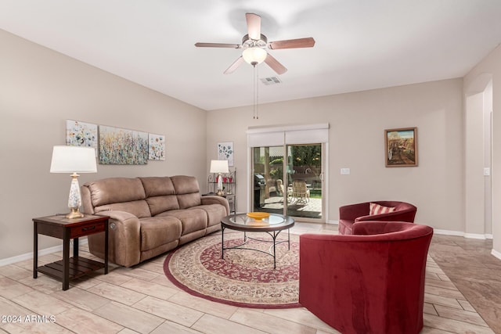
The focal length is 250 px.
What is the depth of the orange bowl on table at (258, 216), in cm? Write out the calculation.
Endpoints: (247, 215), (269, 215)
Real span ≈ 29.1 cm
Apparent span = 269 - 247 = 22 px
Distance = focal length × real span / apparent span = 250 × 29.1 / 22 = 330.7 cm
